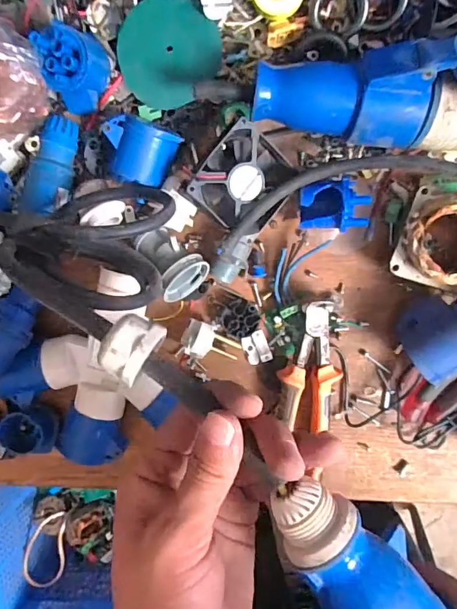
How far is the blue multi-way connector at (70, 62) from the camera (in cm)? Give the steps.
Edge pixels: (53, 21), (95, 111)
Actual span across the view ≈ 8.6 cm
Span in the image = sqrt((95 - 53)^2 + (111 - 21)^2) = 99 px
Focal length ≈ 450 px
Depth = focal length * actual span / span in the image = 450 * 8.6 / 99 = 39.1 cm
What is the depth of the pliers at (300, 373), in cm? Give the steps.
Edge pixels: (325, 301), (291, 431)
Actual span across the view ≈ 12.9 cm
Span in the image = sqrt((325 - 291)^2 + (431 - 301)^2) = 134 px
Depth = focal length * actual span / span in the image = 450 * 12.9 / 134 = 43.3 cm
